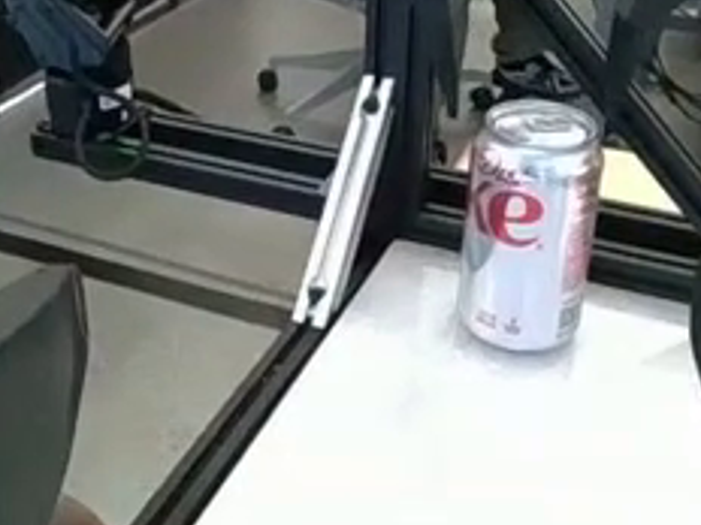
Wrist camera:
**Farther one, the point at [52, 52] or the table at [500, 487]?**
The point at [52, 52] is further.

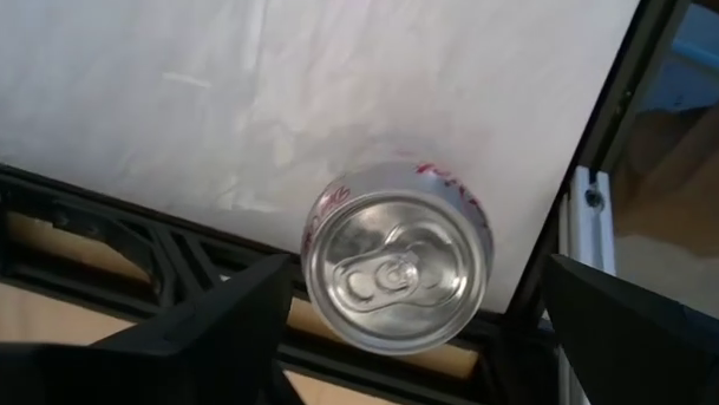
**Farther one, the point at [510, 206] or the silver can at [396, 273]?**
The point at [510, 206] is further.

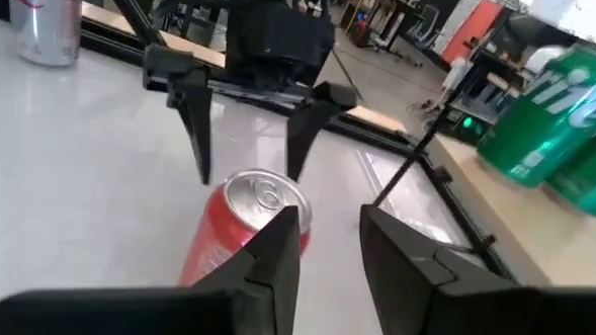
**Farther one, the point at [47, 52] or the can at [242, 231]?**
The point at [47, 52] is further.

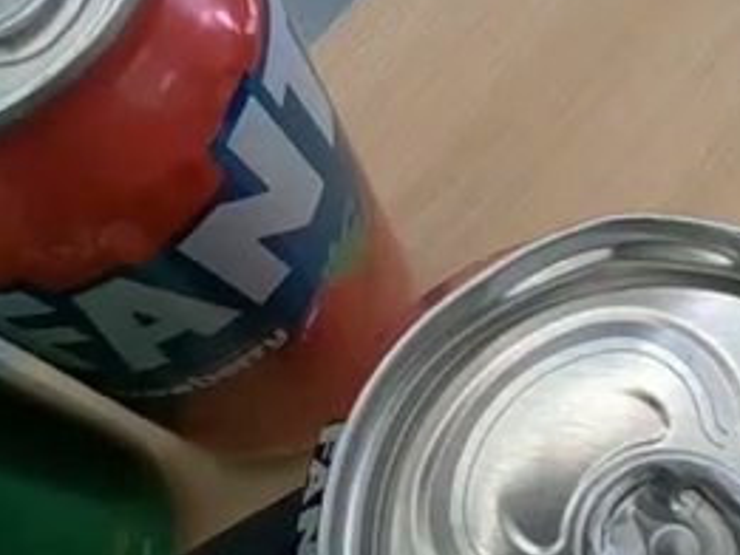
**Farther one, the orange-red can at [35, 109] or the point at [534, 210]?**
The point at [534, 210] is further.

